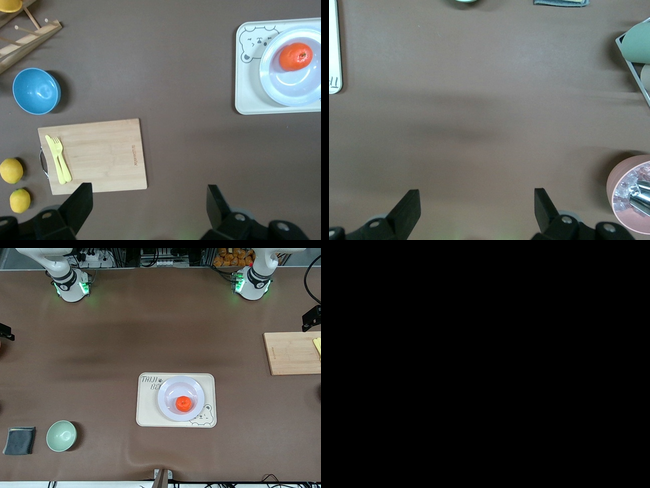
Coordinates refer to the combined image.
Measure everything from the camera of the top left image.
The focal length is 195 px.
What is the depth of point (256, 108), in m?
0.60
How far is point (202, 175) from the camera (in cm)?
64.5
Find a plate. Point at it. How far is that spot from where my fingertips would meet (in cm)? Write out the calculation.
Where the fingertips would meet: at (149, 195), depth: about 16.4 cm
Plate: at (289, 88), depth: about 58.4 cm
Ahead = object depth - fingertip depth = 58.4 - 16.4 = 42.0 cm
Right of the fingertips: about 39.5 cm
Down from the fingertips: about -16.5 cm
Straight-line distance = sqrt(ahead^2 + right^2 + down^2) = sqrt(42.0^2 + 39.5^2 + (-16.5)^2) = 60.0 cm
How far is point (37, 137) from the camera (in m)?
0.64
